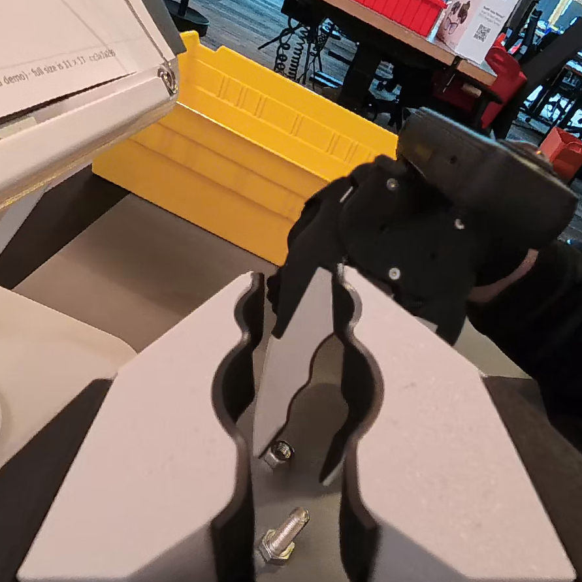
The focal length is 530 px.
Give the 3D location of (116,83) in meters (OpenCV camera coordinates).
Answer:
(-0.068, -0.080, 0.216)

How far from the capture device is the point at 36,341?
320 millimetres

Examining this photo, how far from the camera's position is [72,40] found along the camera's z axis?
0.678 feet

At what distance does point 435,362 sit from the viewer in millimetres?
97

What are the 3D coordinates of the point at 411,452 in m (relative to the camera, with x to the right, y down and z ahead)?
(0.018, 0.025, 0.077)

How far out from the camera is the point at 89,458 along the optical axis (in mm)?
77

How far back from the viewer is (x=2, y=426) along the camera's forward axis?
10.62 inches

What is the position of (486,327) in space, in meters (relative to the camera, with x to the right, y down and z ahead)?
(0.155, 0.031, 0.409)

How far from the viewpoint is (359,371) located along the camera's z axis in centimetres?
10.0

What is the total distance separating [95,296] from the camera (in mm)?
374

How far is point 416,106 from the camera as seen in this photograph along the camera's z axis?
2.426 meters

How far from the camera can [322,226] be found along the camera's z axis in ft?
0.829
